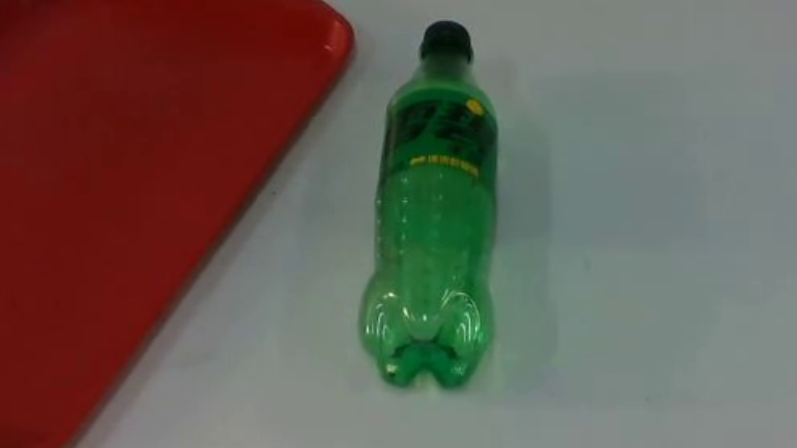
Should a person facing the camera turn left to look at the red tray at pixel (162, 70)?
1. no
2. yes
=> 1. no
To get the red tray at pixel (162, 70) out of the picture by the longest sideways route, do I slide it left or right?
1. left
2. right
=> 2. right
